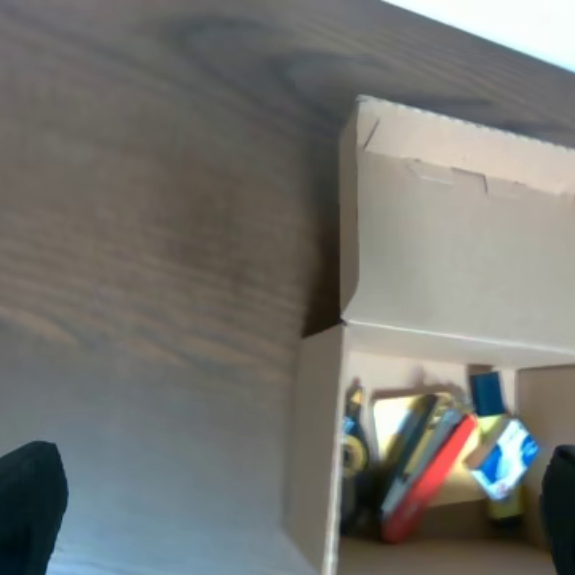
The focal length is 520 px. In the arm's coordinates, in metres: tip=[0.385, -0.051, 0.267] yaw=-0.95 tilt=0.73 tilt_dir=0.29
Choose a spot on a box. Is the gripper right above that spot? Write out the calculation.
Box: at (499, 273)
Spot straight below the gripper: (184, 424)
Gap right in the picture ≈ 0.189 m
Gap up in the picture ≈ 0.098 m
Picture right, in the arm's axes = (cos(yaw), sin(yaw)) = (cos(-0.95), sin(-0.95)) = (0.582, -0.813)
Picture up, in the arm's axes = (-sin(yaw), cos(yaw)) = (0.813, 0.582)
Move = gap right × picture right + gap up × picture up = 0.189 × (0.582, -0.813) + 0.098 × (0.813, 0.582) = (0.190, -0.097) m
Target = tip + move = (0.385, -0.051) + (0.190, -0.097) = (0.575, -0.148) m
Length of the move = √(0.190² + (-0.097)²) = 0.213 m
Lined up (within 0.02 m)? 0.213 ≥ 0.02, so no
